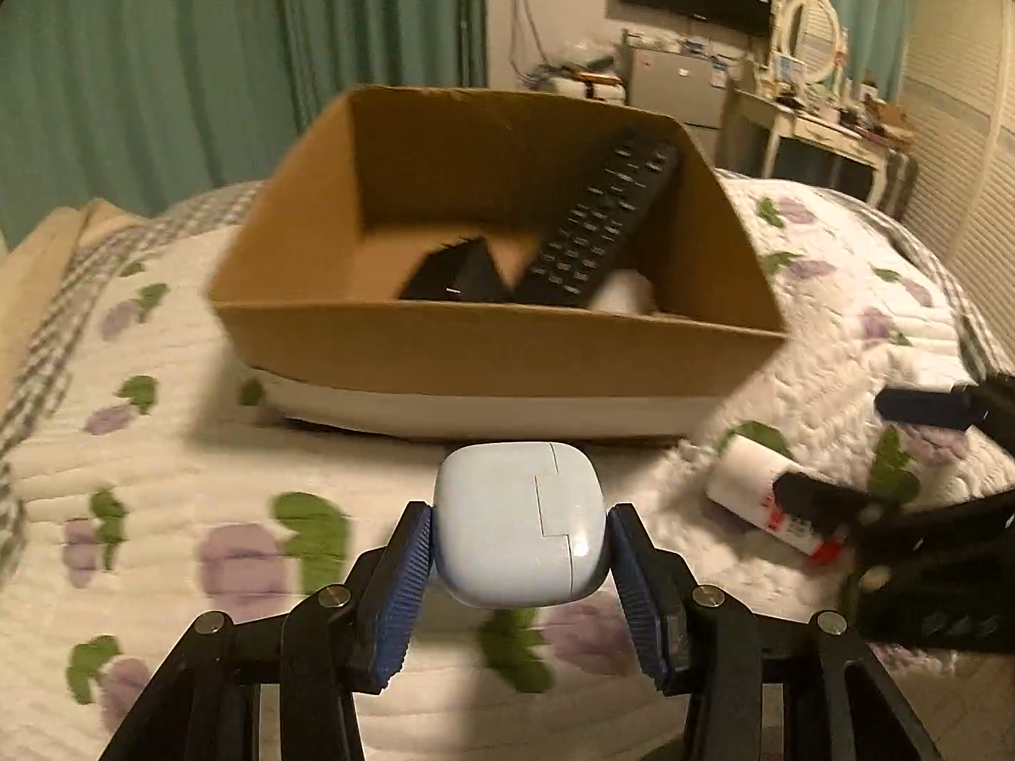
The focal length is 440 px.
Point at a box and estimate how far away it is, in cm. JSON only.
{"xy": [399, 171], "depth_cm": 25.6}
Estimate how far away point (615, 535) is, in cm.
10.5
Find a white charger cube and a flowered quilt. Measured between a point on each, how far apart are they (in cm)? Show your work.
White charger cube: pixel (518, 511), depth ~ 10.7 cm
Flowered quilt: pixel (170, 498), depth ~ 14.7 cm
Difference in the image plane ~ 15.6 cm
Depth difference = 14.7 - 10.7 = 4.0 cm
Total distance = sqrt(difference in the image plane**2 + depth difference**2) = sqrt(15.6**2 + 4.0**2) = 16.1 cm
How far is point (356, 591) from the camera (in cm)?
7.8
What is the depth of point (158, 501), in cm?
14.5
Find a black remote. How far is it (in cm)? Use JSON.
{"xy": [577, 258], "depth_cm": 23.3}
